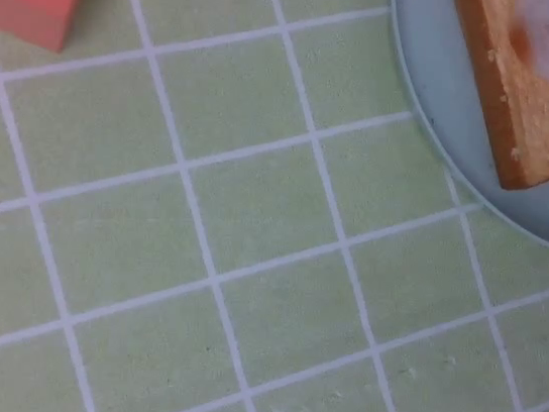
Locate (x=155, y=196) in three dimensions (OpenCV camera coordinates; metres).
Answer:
(-0.039, -0.003, 0.303)

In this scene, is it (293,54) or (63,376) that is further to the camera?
(293,54)

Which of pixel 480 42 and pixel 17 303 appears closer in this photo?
pixel 17 303

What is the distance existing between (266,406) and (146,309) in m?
0.05

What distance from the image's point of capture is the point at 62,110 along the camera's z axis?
29.8 cm

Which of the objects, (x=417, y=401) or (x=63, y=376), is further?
(x=417, y=401)

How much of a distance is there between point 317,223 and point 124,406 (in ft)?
0.29

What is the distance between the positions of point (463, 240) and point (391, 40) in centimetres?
7.9

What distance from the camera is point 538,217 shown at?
338mm

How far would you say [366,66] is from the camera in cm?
33.1

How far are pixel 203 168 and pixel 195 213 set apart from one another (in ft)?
0.05

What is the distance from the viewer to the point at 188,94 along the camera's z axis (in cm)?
31.1

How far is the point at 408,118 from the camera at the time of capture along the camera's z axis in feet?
1.09

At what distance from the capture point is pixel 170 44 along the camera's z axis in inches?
12.26

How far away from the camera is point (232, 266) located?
0.31m

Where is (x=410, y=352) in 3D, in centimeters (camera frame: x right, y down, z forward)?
(4.8, 5.2, 32.0)

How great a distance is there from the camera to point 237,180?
0.31 m

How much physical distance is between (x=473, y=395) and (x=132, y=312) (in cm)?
12.6

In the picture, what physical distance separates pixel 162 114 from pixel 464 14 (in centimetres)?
11.7

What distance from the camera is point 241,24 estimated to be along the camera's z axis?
12.59 inches

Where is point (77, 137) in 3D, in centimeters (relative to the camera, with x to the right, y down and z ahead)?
(-6.3, -2.2, 29.8)
